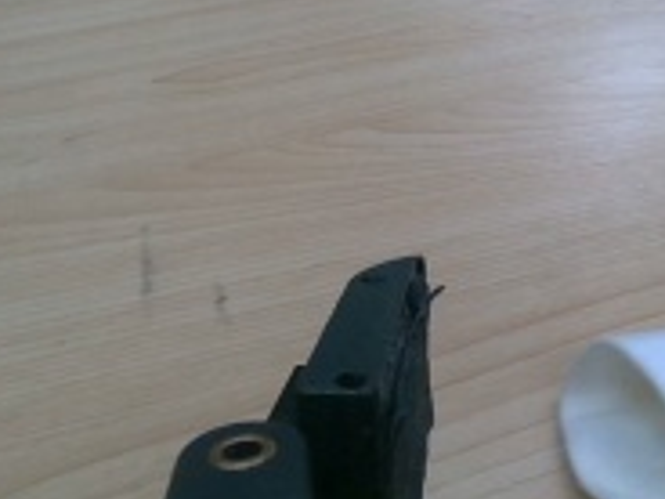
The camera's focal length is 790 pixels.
I'd like the distance from the camera to the spot at x=464, y=334. Round it. Answer: The camera is 22 cm from the spot at x=464, y=334.
What's the range from the camera to the spot at x=92, y=244? Round it. Answer: Looks like 27 cm.
From this vantage point, how far off is the spot at x=84, y=435? Round it. Answer: 22 cm, roughly.
